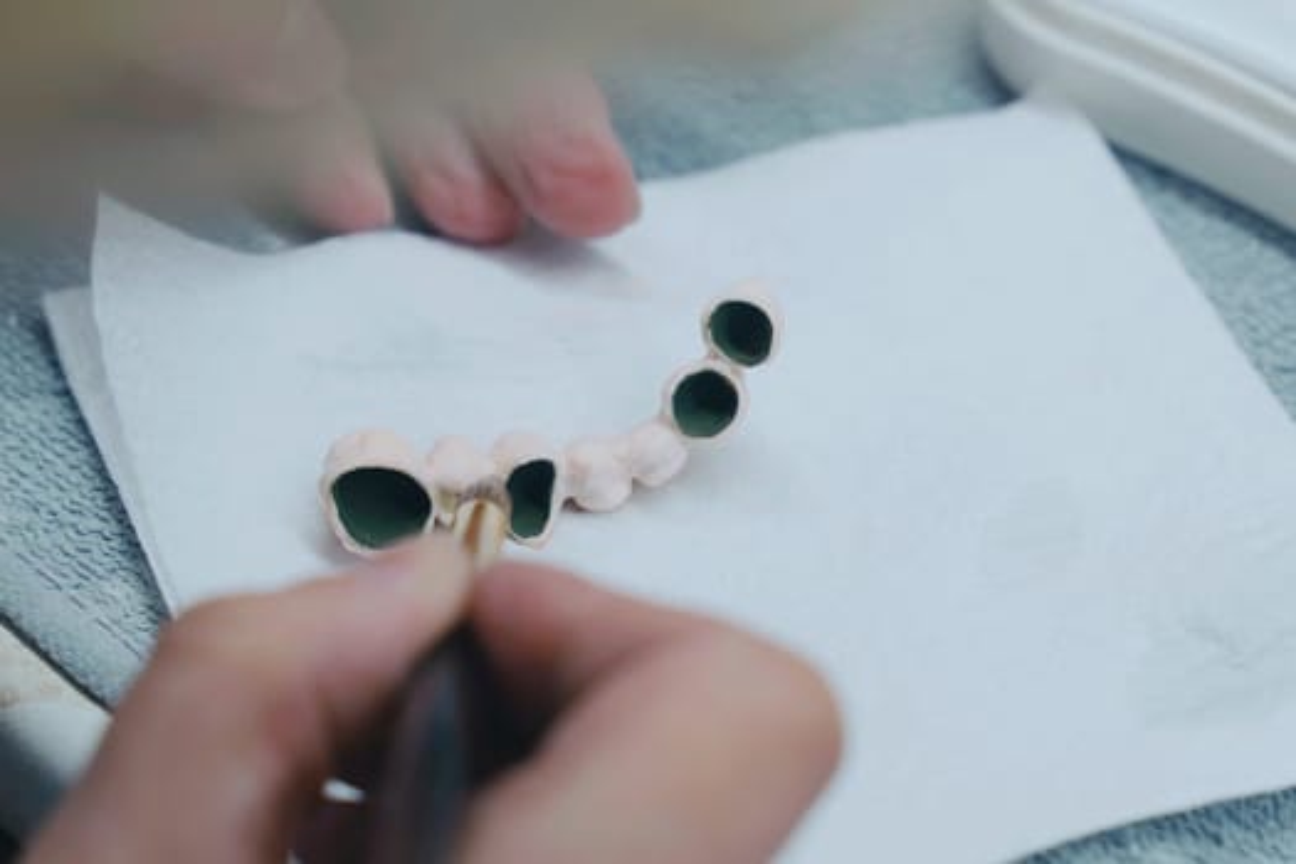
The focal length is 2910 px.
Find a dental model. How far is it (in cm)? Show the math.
Location: (539, 467)
Opposite edges: (332, 527), (776, 354)
Size in pixels = √((776 - 332)² + (527 - 354)²) = 477 px
Real size ≈ 5.2 cm
Distance = focal length · real size / size in pixels = 2910 · 5.2 / 477 = 31.7 cm
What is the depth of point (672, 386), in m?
0.325
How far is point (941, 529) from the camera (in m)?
0.324
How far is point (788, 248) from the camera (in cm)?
35.5
